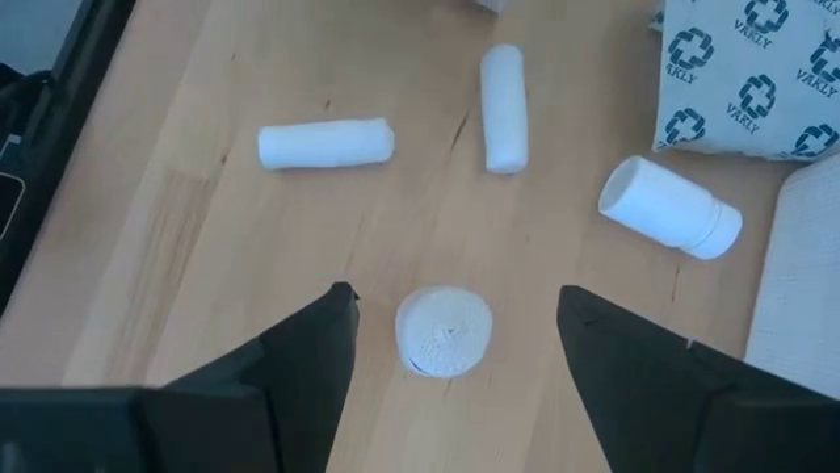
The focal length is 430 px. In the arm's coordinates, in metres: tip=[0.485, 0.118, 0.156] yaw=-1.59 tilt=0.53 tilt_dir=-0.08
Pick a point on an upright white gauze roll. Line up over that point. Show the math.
Upright white gauze roll: at (444, 333)
Spot straight below the gripper: (430, 310)
Error right in the picture ≈ 0.007 m
Error up in the picture ≈ -0.011 m
Picture right, in the arm's axes = (cos(yaw), sin(yaw)) = (cos(-1.59), sin(-1.59)) = (-0.019, -1.000)
Picture up, in the arm's axes = (-sin(yaw), cos(yaw)) = (1.000, -0.019)
Move = error right × picture right + error up × picture up = 0.007 × (-0.019, -1.000) + (-0.011) × (1.000, -0.019) = (-0.011, -0.007) m
New position = tip + move = (0.485, 0.118) + (-0.011, -0.007) = (0.474, 0.111) m
Distance to move = √((-0.011)² + (-0.007)²) = 0.013 m
Lined up before the move (within 0.02 m)? 0.013 < 0.02, so yes
